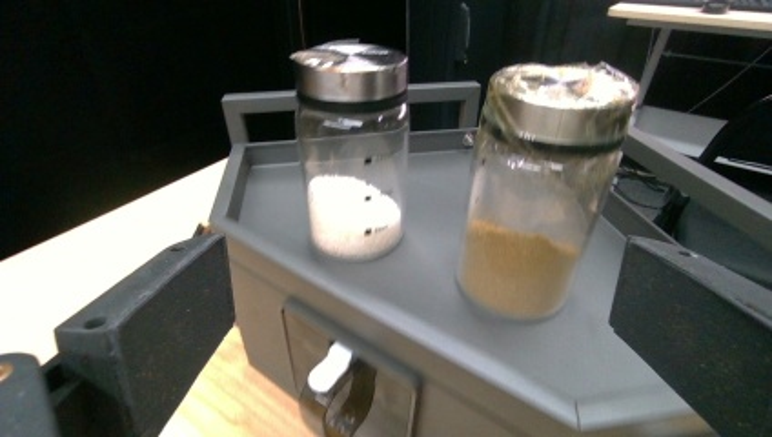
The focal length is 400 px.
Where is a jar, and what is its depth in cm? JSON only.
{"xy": [352, 115], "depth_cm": 16.8}
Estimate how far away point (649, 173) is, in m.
2.06
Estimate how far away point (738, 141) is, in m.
0.66
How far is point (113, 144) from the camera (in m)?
0.96
